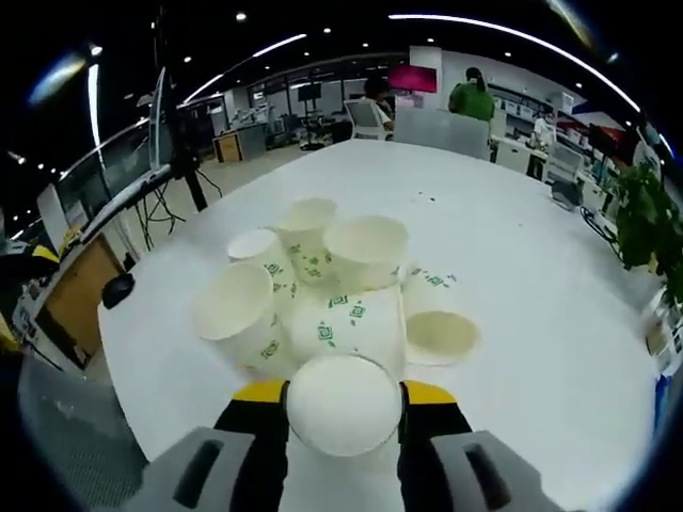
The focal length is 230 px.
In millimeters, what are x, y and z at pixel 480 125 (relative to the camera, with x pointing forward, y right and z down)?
(675, 602, -654)

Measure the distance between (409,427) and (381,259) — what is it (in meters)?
0.124

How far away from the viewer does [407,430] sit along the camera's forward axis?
6.8 cm

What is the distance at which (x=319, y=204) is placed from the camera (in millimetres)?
242

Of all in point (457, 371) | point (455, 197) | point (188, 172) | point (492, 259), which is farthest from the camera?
point (188, 172)

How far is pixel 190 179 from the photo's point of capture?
0.496m

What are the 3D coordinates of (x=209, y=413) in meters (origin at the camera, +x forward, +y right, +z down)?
(0.154, -0.126, 0.132)

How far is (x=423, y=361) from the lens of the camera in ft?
0.601

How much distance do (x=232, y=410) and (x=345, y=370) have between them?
0.054 m

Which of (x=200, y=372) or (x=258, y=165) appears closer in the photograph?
(x=200, y=372)

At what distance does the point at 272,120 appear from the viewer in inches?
158.89

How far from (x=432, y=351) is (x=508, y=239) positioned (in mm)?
288

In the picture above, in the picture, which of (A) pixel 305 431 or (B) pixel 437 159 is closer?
(A) pixel 305 431

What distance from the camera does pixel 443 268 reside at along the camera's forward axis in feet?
0.892

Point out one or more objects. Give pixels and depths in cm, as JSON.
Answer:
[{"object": "tabletop", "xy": [535, 256], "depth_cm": 27.6}, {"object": "paper cups", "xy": [310, 277], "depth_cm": 26.0}, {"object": "cup", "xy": [344, 404], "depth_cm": 8.4}]

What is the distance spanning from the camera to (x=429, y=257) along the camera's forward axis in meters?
0.288

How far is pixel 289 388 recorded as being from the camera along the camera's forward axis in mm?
91

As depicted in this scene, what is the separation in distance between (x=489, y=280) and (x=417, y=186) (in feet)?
1.012
